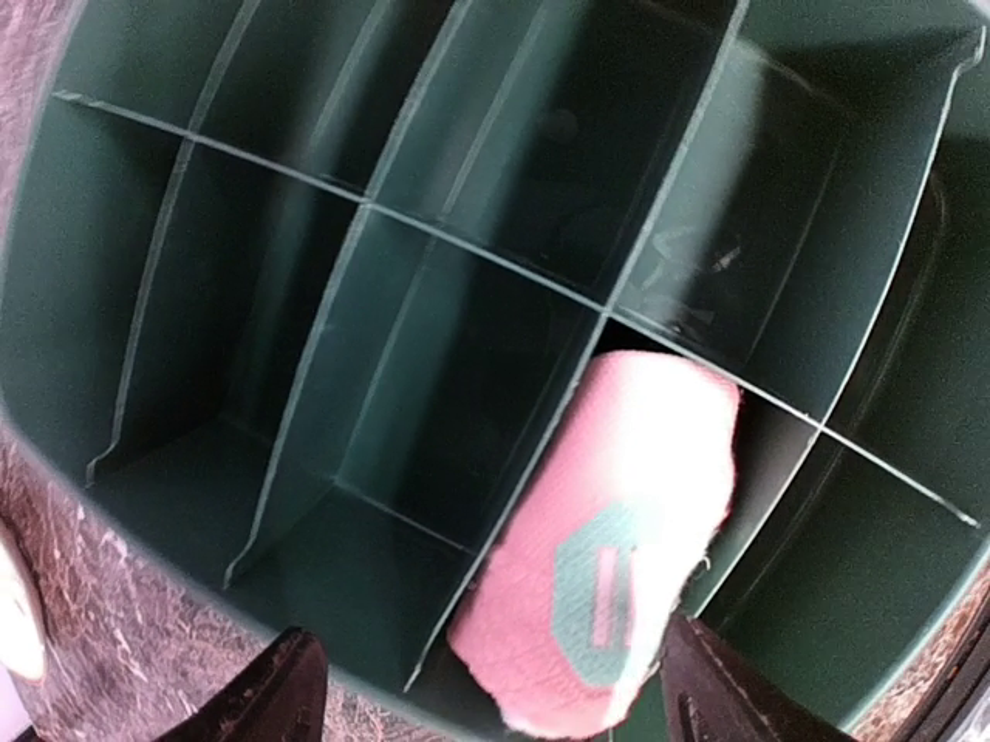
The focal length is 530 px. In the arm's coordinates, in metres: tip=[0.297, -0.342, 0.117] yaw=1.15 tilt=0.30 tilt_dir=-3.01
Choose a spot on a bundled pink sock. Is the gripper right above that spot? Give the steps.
Bundled pink sock: at (559, 633)
Going straight down, the gripper lands at: (512, 578)
Gap right in the image ≈ 0.012 m
Gap up in the image ≈ -0.009 m
Image right, in the arm's axes = (cos(yaw), sin(yaw)) = (cos(1.15), sin(1.15)) = (0.408, 0.913)
Image up, in the arm's axes = (-sin(yaw), cos(yaw)) = (-0.913, 0.408)
Move = gap right * image right + gap up * image up = 0.012 * (0.408, 0.913) + (-0.009) * (-0.913, 0.408) = (0.013, 0.007) m
Target = tip + move = (0.297, -0.342) + (0.013, 0.007) = (0.310, -0.335) m
Length of the move = sqrt(0.013^2 + 0.007^2) = 0.015 m
Lined up (within 0.02 m)? 0.015 < 0.02, so yes
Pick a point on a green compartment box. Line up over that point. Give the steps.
Green compartment box: at (311, 255)
Going straight down, the gripper lands at: (512, 578)
Gap right in the image ≈ -0.083 m
Gap up in the image ≈ 0.083 m
Image right, in the arm's axes = (cos(yaw), sin(yaw)) = (cos(1.15), sin(1.15)) = (0.408, 0.913)
Image up, in the arm's axes = (-sin(yaw), cos(yaw)) = (-0.913, 0.408)
Move = gap right * image right + gap up * image up = -0.083 * (0.408, 0.913) + 0.083 * (-0.913, 0.408) = (-0.110, -0.042) m
Target = tip + move = (0.297, -0.342) + (-0.110, -0.042) = (0.187, -0.384) m
Length of the move = sqrt((-0.110)^2 + (-0.042)^2) = 0.118 m
Lined up before moving (within 0.02 m)? 0.118 >= 0.02, so no
